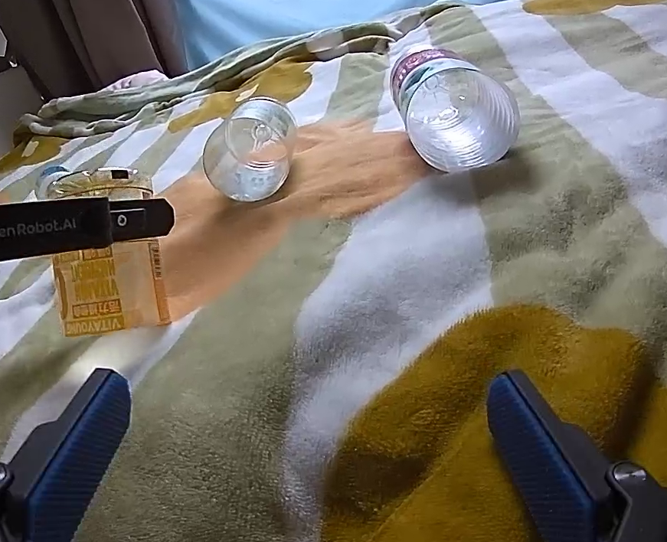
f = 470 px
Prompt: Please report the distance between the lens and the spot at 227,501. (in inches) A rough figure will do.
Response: Somewhere near 5 inches.

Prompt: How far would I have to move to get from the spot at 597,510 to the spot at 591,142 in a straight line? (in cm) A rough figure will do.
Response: Looks like 22 centimetres.

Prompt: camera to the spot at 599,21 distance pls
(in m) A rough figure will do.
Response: Maybe 0.40 metres.

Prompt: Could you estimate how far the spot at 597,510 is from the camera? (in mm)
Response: I'd say 66 millimetres.

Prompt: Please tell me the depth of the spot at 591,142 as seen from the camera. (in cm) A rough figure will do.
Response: It's 23 centimetres away.

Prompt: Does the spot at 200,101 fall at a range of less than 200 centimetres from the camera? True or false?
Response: True.

